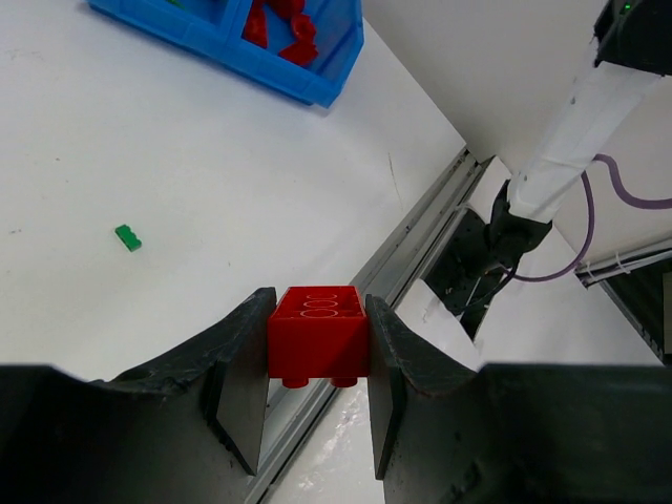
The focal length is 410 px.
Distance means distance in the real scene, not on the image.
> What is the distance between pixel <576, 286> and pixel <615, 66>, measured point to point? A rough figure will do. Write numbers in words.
Fifty-seven centimetres.
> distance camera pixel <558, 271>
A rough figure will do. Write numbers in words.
Seventy-eight centimetres.
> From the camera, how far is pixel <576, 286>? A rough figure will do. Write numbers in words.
Eighty-one centimetres.
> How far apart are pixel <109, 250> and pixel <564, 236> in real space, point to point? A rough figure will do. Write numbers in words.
Eighty-one centimetres.
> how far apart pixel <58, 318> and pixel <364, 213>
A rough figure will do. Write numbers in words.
Thirty-seven centimetres.
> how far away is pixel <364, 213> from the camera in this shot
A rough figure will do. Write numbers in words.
Fifty-six centimetres.
